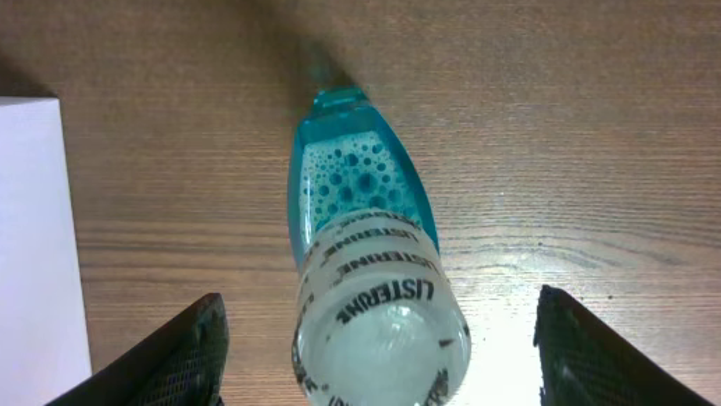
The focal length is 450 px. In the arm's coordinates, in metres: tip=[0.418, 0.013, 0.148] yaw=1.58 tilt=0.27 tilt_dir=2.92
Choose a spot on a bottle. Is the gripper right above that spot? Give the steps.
Bottle: pixel (380, 341)
Spot straight below the gripper: (364, 320)
Gap right in the image ≈ 0.002 m
Gap up in the image ≈ 0.007 m (measured parallel to the ground, though from here the point appears below the landing spot)
Image right, in the arm's axes = (cos(yaw), sin(yaw)) = (cos(1.58), sin(1.58)) = (-0.009, 1.000)
Image up, in the arm's axes = (-sin(yaw), cos(yaw)) = (-1.000, -0.009)
Move = gap right · image right + gap up · image up = 0.002 · (-0.009, 1.000) + 0.007 · (-1.000, -0.009) = (-0.007, 0.002) m
Goal = tip + move = (0.418, 0.013) + (-0.007, 0.002) = (0.411, 0.015) m
Length of the move = √((-0.007)² + 0.002²) = 0.007 m
Lined up (within 0.02 m)? 0.007 < 0.02, so yes
